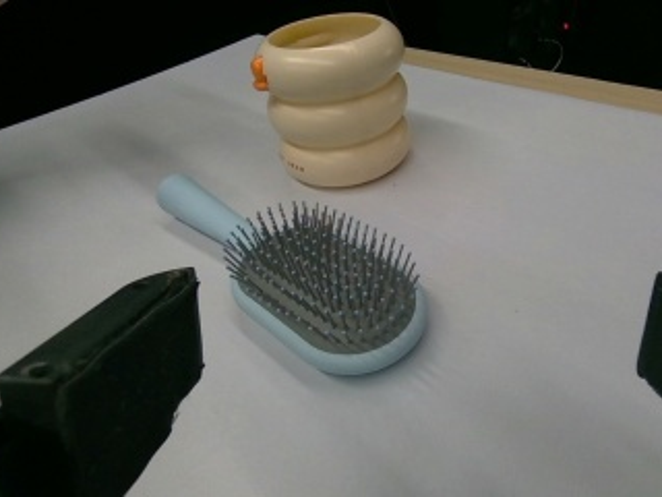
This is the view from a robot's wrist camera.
The spot at 363,100 is how far from the camera?
About 29.0 centimetres.
Quick one: how much further out is the spot at 460,54 than the spot at 611,172?
About 116.7 centimetres.
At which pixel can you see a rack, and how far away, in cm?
No rack visible.
Find the depth of the bristles.
About 22.2 centimetres.
